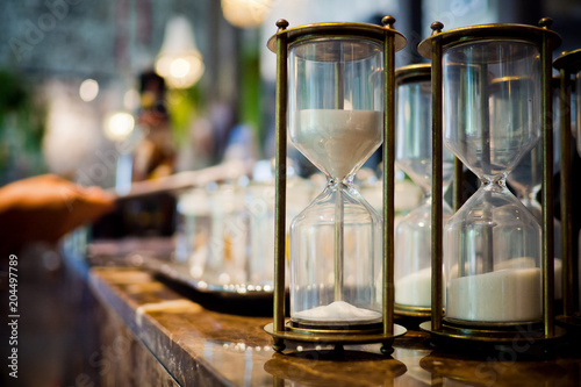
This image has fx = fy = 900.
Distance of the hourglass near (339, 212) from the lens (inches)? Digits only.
24.0
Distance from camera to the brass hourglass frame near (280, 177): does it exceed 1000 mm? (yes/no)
no
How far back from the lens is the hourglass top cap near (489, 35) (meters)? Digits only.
0.594
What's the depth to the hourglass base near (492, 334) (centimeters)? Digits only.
58.7
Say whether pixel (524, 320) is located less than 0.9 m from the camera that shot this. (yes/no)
yes
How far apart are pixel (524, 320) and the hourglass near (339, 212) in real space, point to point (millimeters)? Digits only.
141
